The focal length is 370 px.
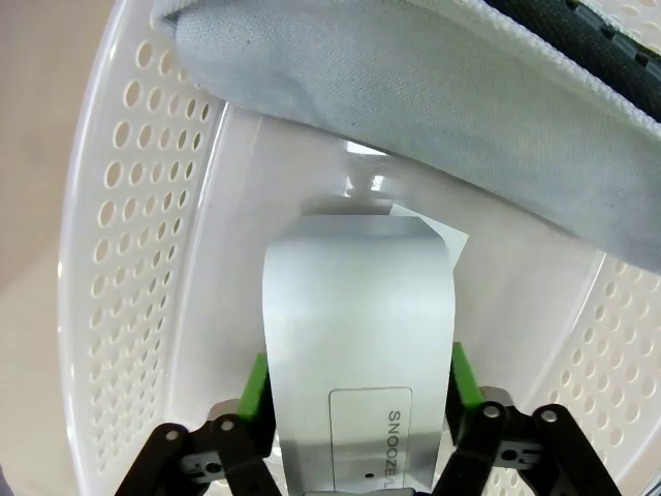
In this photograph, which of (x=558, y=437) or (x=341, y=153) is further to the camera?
(x=341, y=153)

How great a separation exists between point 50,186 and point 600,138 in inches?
9.71

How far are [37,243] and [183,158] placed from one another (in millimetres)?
132

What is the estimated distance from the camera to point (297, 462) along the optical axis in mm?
102

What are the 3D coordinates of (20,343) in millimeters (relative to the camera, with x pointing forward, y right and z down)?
(201, -227, 66)

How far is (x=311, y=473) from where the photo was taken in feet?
0.336

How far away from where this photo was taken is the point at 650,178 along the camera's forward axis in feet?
0.230

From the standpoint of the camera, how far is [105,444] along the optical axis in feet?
0.426

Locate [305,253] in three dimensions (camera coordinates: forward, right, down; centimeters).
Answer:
(9.7, -0.7, 0.0)

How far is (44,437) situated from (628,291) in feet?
1.345

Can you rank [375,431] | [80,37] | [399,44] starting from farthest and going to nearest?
[80,37]
[375,431]
[399,44]

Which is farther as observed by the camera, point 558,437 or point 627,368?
point 627,368

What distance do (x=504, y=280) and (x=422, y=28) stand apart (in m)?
0.128

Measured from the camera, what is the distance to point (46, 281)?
18.5 cm

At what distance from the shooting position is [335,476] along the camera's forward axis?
103mm

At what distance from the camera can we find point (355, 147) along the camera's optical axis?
0.501 ft

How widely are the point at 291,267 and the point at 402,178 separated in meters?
0.079

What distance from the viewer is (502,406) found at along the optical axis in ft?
0.320

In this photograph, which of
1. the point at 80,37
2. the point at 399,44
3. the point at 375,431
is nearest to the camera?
the point at 399,44

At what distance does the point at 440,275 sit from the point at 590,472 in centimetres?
6.6

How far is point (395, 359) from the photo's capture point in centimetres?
9.6

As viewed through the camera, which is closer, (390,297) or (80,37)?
(390,297)

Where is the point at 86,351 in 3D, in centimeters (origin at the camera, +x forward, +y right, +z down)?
(11.2, -8.8, 3.6)
